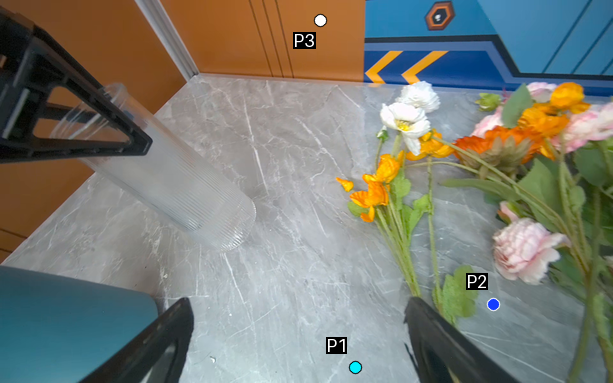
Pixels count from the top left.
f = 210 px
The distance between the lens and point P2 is 24.1 centimeters.
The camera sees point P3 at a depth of 48.2 centimeters.
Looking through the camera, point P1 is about 23.8 centimeters away.
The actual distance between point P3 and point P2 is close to 55.6 centimeters.
